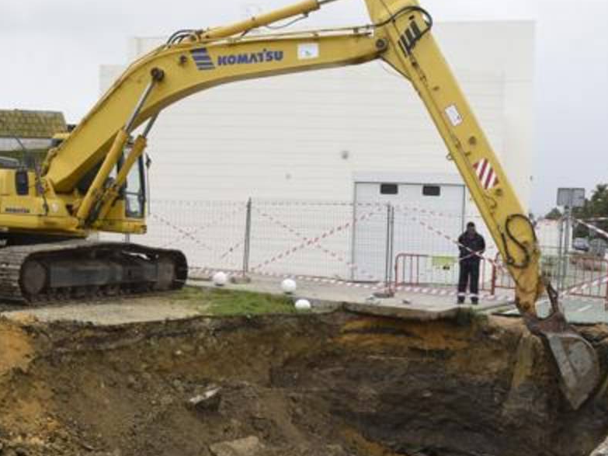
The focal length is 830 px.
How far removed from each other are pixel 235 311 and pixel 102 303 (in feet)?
6.22

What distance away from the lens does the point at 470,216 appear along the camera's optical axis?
60.9 feet

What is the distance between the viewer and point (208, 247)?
1963 cm

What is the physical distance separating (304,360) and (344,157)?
29.4 ft

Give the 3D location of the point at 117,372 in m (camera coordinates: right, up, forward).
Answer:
(-2.07, -1.60, 9.13)

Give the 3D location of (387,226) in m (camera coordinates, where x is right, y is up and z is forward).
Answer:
(1.72, 0.03, 17.26)

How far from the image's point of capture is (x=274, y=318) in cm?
1155

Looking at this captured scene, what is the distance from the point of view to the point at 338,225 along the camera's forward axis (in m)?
19.3

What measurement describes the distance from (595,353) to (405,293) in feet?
20.4

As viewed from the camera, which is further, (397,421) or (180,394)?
(397,421)

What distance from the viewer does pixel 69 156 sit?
12033mm

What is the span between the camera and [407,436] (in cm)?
1180

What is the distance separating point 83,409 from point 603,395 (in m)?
6.47

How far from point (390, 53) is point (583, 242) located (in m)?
15.6

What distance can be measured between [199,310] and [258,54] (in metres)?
3.53

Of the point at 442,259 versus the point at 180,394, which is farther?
the point at 442,259

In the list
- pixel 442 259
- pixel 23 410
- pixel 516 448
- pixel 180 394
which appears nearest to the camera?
pixel 23 410

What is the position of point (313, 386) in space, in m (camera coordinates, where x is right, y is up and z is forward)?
(0.13, -2.18, 11.48)

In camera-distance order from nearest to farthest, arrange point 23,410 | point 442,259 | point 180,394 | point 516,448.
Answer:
point 23,410, point 180,394, point 516,448, point 442,259

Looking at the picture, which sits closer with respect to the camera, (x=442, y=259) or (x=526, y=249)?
(x=526, y=249)

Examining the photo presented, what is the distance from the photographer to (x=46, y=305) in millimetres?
10957

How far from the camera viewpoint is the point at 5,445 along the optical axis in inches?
237

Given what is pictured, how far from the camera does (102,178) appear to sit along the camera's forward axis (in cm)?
1188
